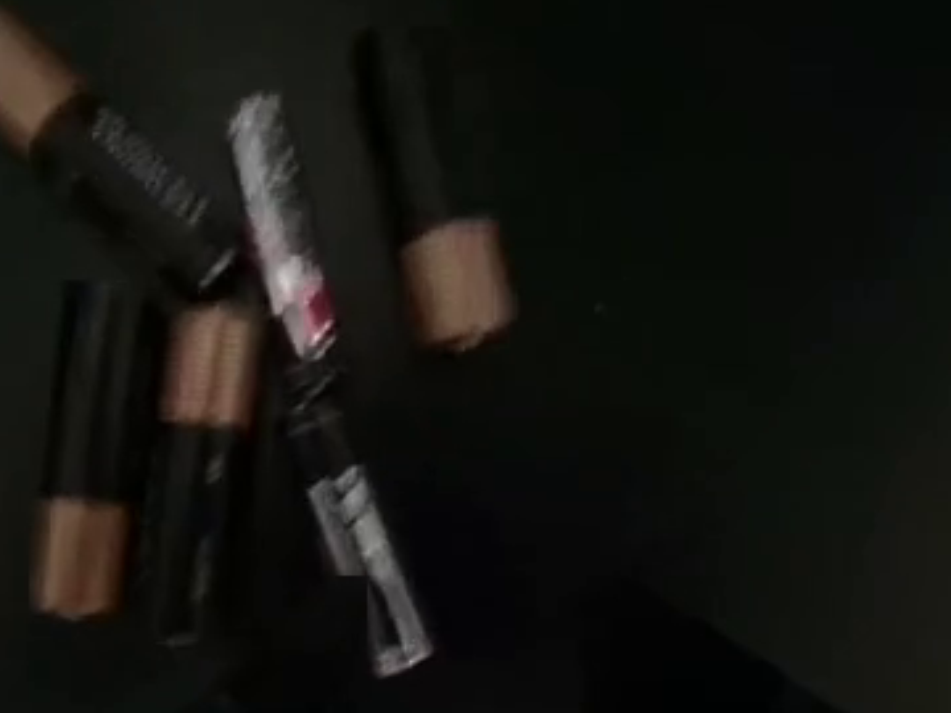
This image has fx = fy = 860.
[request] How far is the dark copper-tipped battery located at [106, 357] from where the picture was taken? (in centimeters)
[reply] 13
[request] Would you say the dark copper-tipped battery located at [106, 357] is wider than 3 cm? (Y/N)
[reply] N
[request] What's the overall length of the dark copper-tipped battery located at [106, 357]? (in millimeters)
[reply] 50
